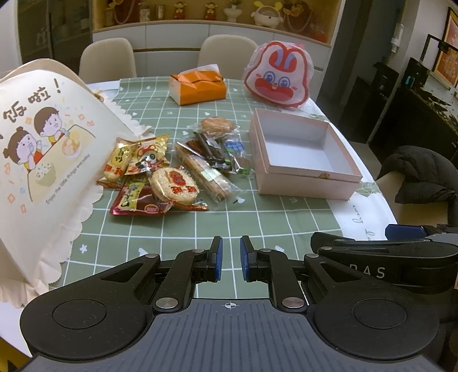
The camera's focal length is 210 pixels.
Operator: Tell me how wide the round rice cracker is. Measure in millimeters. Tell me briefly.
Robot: The round rice cracker: about 81 millimetres.
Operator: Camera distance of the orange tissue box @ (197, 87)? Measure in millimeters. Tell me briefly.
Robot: 542 millimetres or so.
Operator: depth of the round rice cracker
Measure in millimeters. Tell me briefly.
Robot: 322 millimetres.
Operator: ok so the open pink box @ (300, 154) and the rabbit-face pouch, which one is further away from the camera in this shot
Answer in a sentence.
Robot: The rabbit-face pouch sits farther back.
